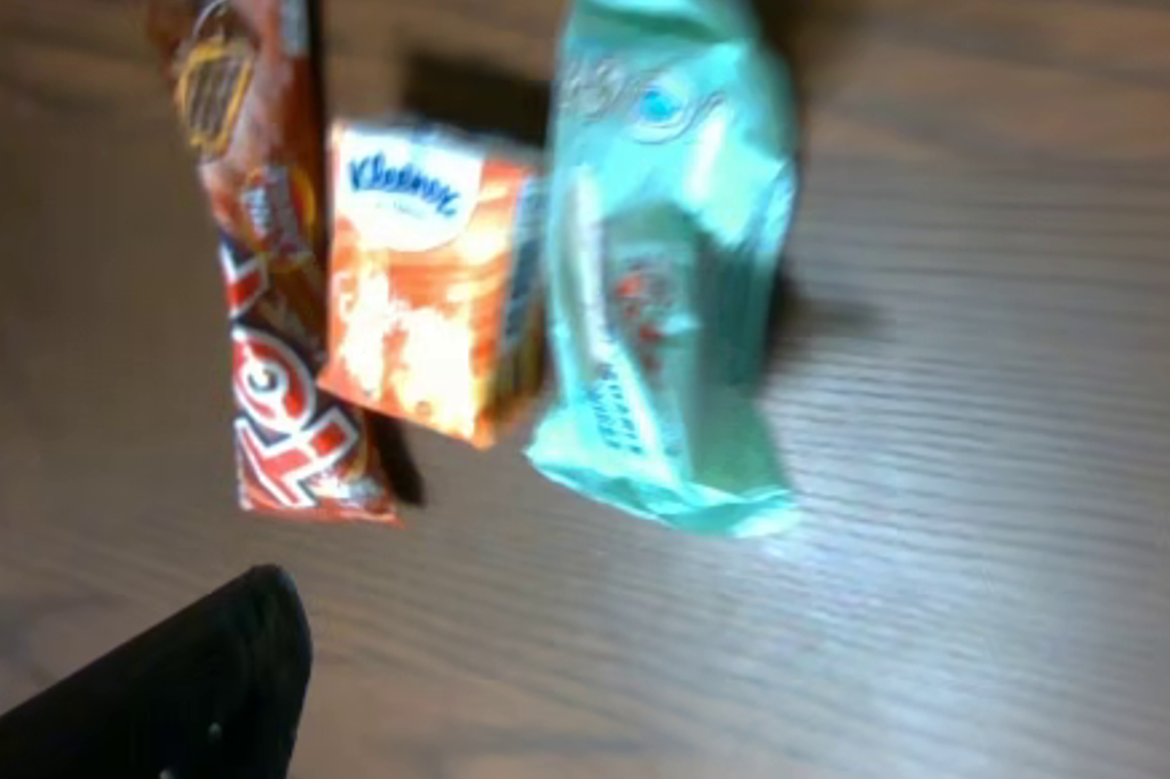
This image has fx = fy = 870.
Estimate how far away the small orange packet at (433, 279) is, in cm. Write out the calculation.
Actual size ≈ 7.2 cm
Endpoints: (427, 424), (440, 127)
Size in pixels = √((440 - 427)² + (424 - 127)²) = 297 px
Distance from the camera = focal length × actual size / size in pixels = 870 × 7.2 / 297 = 21.1 cm
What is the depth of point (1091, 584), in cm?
20.9
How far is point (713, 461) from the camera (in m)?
0.178
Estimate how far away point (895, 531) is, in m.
0.220
